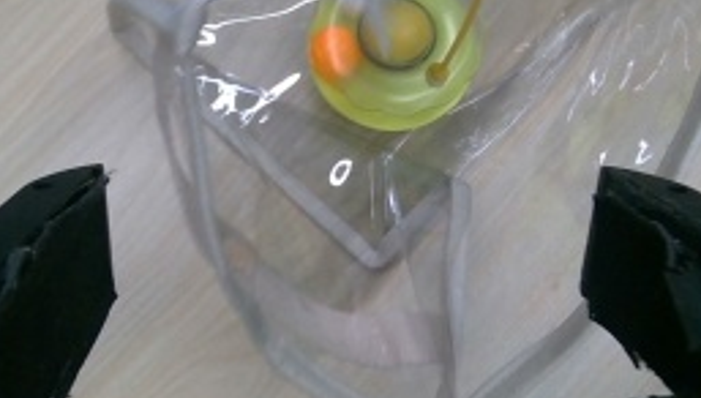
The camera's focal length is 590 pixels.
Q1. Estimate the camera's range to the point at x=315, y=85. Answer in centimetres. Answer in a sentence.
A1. Seen from the camera, the point at x=315, y=85 lies at a depth of 33.8 cm.

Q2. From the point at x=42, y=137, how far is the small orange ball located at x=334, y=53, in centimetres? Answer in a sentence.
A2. The real-world distance between the point at x=42, y=137 and the small orange ball located at x=334, y=53 is approximately 17.4 cm.

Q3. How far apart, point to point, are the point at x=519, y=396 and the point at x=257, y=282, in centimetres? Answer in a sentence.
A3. As the crow flies, the point at x=519, y=396 to the point at x=257, y=282 is 15.2 cm.

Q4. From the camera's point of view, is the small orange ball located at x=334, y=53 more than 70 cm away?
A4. no

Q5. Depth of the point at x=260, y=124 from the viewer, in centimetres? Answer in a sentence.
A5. The camera sees the point at x=260, y=124 at a depth of 33.2 cm.

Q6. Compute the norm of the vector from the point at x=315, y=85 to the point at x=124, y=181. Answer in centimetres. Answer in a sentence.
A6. The vector from the point at x=315, y=85 to the point at x=124, y=181 has a length of 12.1 cm.

